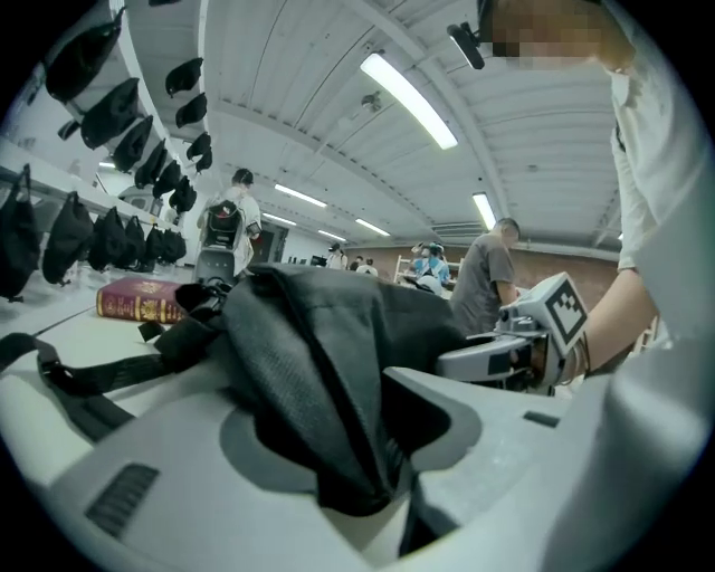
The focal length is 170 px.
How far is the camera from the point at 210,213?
100.7 cm

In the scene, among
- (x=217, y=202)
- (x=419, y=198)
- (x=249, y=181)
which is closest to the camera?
(x=217, y=202)

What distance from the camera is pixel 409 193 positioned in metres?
3.246

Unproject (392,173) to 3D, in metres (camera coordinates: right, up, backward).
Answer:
(0.654, 2.033, -2.717)

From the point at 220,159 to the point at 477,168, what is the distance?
16.396 feet

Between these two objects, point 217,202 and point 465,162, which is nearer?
point 217,202

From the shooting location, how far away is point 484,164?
5.108 ft

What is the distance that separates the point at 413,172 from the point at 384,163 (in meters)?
0.529

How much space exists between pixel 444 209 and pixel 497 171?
179.4 centimetres

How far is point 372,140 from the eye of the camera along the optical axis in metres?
2.000

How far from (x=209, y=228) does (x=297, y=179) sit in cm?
315.3

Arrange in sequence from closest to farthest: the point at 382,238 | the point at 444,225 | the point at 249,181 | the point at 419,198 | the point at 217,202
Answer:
the point at 217,202
the point at 249,181
the point at 419,198
the point at 444,225
the point at 382,238

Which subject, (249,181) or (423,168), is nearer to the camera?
(249,181)

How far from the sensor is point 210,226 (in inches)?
40.76

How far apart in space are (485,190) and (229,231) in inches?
144.84

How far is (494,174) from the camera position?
1646mm

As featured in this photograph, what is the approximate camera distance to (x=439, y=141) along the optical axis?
1353 mm

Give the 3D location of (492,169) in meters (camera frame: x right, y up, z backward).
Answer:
(1.746, 1.496, -1.568)

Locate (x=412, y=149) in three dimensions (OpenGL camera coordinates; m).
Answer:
(0.812, 1.975, -1.991)

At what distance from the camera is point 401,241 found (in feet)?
16.314

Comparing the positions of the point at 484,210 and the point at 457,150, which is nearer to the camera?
the point at 457,150

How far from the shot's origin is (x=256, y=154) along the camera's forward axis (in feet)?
8.357

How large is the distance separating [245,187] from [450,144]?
82.74 inches
